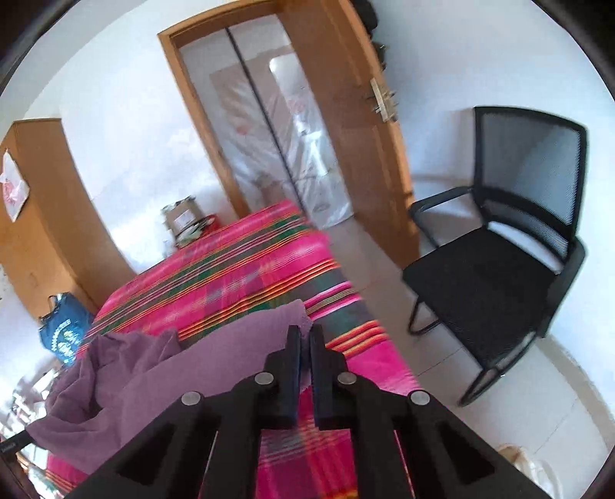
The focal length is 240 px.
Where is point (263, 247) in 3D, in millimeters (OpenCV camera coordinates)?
(-83, -46, 471)

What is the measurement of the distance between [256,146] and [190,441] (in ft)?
5.92

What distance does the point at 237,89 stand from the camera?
4.227 ft

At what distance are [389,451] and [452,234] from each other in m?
1.20

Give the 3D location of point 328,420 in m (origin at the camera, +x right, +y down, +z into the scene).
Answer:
(0.007, 0.047, 0.063)

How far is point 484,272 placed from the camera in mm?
561

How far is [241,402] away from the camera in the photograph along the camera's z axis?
6.4 cm

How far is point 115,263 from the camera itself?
1268 millimetres

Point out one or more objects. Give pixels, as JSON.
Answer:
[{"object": "black mesh chair", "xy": [500, 269]}]

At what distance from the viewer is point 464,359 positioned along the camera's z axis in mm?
727

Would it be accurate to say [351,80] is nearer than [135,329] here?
No

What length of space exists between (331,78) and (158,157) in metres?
1.13

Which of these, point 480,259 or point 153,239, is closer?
point 480,259

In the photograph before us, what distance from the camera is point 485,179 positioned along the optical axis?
1.910 ft

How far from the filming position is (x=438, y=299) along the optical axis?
568mm

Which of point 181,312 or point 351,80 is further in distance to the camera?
point 351,80

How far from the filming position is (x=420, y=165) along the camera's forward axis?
40.15 inches

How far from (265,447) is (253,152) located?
1764 millimetres
